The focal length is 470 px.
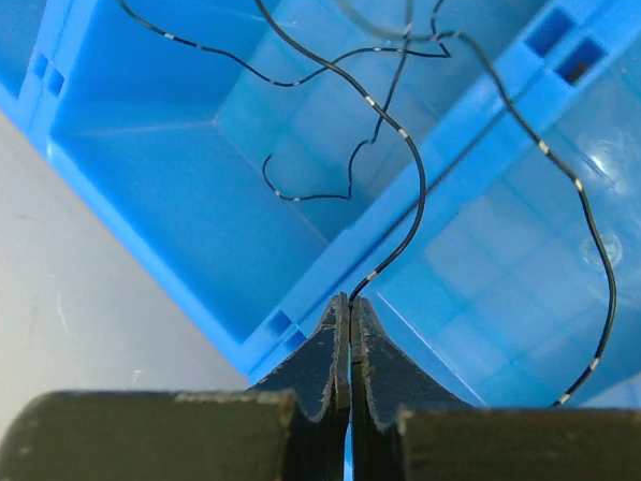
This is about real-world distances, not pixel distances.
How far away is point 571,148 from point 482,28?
7.2cm

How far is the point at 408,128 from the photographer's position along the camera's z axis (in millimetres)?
250

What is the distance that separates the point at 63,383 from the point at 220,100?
7.16 inches

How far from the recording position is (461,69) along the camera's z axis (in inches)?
9.03

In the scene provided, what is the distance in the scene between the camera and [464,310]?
0.26 m

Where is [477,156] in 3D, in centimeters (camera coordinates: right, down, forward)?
(4.6, -2.5, 13.3)

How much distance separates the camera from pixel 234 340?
7.90 inches

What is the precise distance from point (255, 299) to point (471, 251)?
120 mm

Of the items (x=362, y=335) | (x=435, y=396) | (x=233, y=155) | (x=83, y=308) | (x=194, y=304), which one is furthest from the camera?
(x=233, y=155)

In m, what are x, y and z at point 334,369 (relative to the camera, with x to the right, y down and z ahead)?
(0.003, 0.025, 0.087)

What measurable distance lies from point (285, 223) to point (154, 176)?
77 mm

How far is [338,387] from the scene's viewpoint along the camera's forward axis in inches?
3.13

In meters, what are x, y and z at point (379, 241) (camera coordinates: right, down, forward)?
(0.020, 0.000, 0.157)

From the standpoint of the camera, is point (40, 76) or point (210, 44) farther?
point (210, 44)

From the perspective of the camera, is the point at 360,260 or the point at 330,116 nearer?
the point at 360,260

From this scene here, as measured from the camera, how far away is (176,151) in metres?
0.27

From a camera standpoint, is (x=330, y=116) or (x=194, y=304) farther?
(x=330, y=116)

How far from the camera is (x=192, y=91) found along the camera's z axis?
273mm

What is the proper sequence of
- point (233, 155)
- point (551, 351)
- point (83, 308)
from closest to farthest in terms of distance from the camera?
point (551, 351) → point (83, 308) → point (233, 155)

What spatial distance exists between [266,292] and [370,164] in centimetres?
9.5

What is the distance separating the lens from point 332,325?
0.372 ft

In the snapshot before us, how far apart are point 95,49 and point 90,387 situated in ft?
0.52

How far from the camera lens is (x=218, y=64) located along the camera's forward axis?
0.27 m
